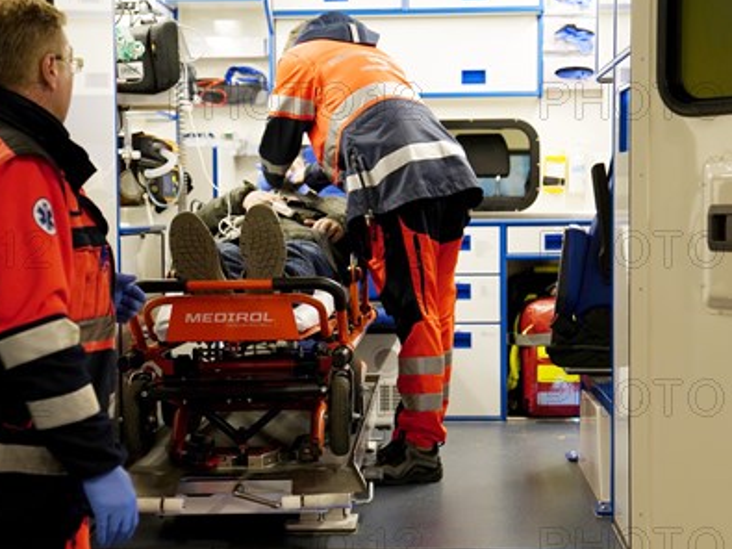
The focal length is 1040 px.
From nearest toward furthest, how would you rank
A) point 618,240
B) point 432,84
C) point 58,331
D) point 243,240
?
1. point 58,331
2. point 618,240
3. point 243,240
4. point 432,84

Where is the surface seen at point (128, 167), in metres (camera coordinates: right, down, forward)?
(-1.17, -0.52, 5.13)

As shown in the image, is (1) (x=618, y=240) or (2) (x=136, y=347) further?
(2) (x=136, y=347)

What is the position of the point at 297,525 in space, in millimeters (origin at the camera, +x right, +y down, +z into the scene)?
(-218, 798, 3295)

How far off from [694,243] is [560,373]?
125 inches

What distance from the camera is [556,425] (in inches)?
214

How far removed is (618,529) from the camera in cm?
319

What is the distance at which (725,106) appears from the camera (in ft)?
8.46

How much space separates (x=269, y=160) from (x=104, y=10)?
93 cm

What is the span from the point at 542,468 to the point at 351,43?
1.92 metres

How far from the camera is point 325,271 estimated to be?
4414mm

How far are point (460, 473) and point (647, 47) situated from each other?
82.0 inches

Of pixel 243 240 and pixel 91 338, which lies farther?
pixel 243 240

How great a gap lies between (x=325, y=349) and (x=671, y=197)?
1.45 m

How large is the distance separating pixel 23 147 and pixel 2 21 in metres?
0.28

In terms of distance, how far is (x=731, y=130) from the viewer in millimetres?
2564

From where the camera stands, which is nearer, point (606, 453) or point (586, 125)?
point (606, 453)

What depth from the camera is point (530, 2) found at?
251 inches

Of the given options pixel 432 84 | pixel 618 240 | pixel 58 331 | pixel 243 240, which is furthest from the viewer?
pixel 432 84

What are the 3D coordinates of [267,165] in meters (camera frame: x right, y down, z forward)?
(-0.41, -0.45, 4.39)

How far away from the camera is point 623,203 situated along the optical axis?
2.95 meters

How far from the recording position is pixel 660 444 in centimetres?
272

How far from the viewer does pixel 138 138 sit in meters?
5.31
